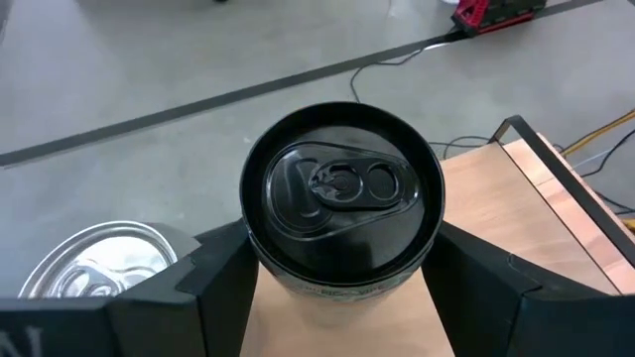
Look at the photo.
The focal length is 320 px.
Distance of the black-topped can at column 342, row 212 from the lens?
around 3.4 inches
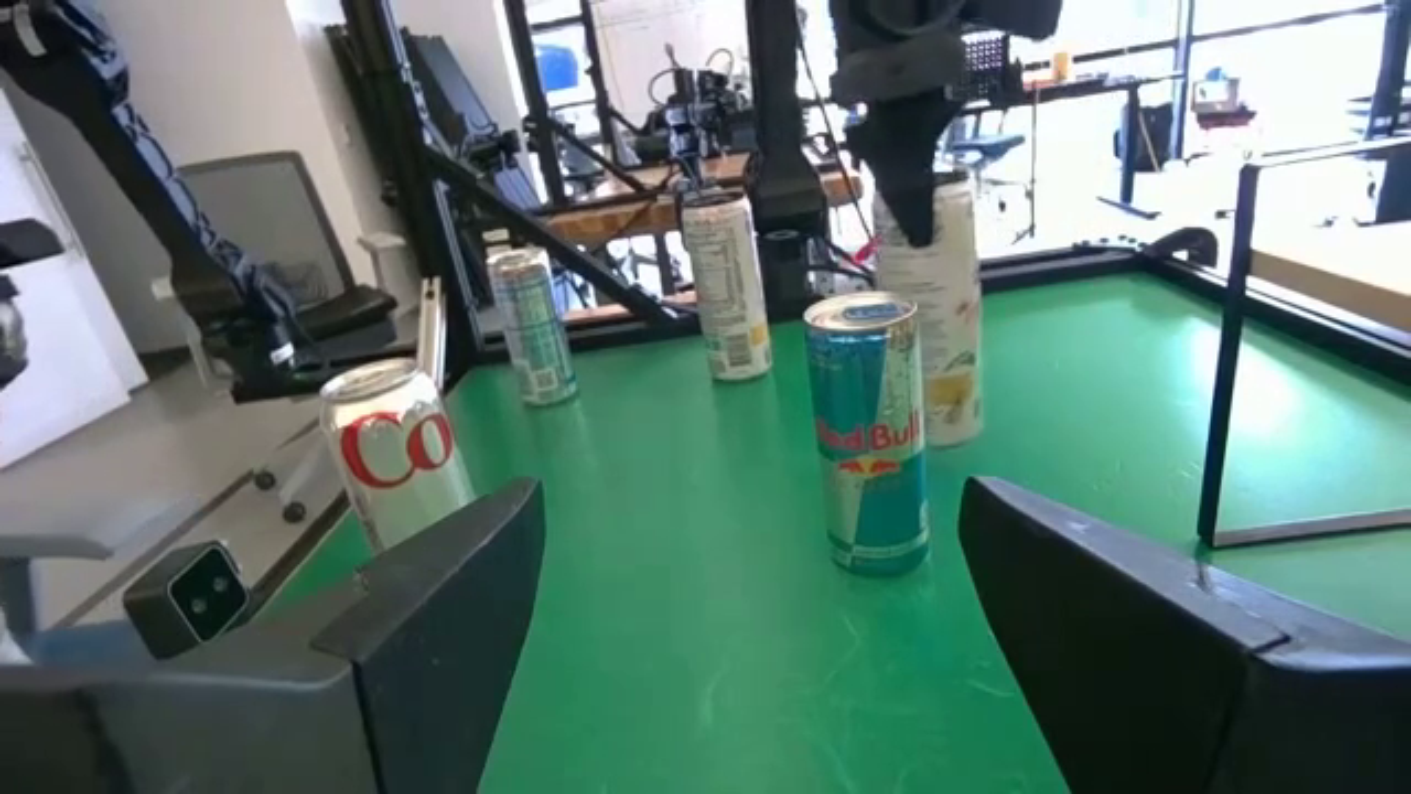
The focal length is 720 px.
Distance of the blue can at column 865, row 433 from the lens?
around 13.0 inches
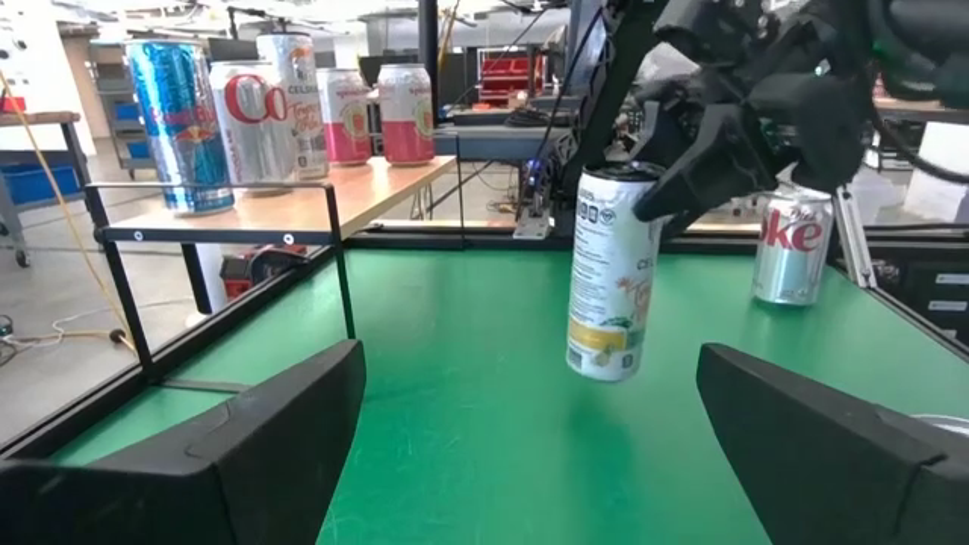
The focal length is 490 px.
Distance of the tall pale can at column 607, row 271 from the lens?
around 12.4 inches
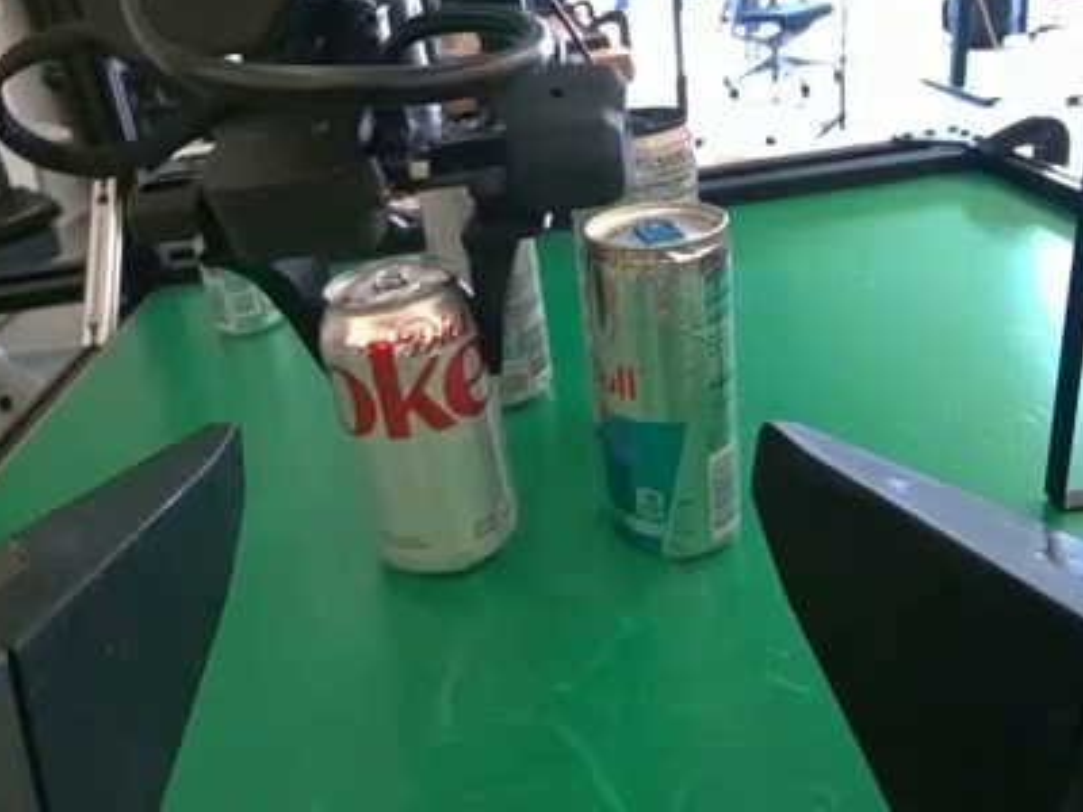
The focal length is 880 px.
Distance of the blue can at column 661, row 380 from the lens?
around 13.0 inches
